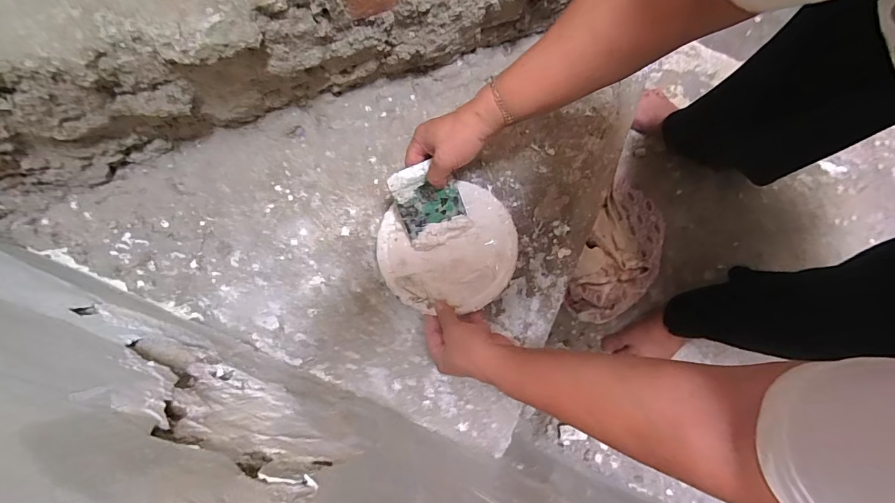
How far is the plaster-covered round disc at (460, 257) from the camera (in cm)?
52.2
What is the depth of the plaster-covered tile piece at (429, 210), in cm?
50.6
